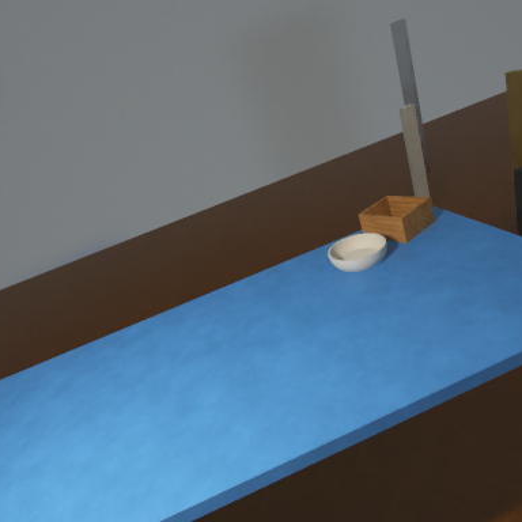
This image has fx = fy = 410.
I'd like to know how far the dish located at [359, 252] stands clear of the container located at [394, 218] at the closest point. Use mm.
36
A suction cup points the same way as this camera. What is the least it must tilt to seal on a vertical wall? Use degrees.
23
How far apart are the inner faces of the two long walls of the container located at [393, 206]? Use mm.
114
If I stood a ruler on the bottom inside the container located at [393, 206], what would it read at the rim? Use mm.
63
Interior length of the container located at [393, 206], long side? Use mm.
129
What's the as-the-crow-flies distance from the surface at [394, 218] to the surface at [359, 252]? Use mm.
125
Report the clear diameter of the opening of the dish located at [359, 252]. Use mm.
138
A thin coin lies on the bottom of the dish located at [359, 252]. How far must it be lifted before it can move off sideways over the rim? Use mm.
36
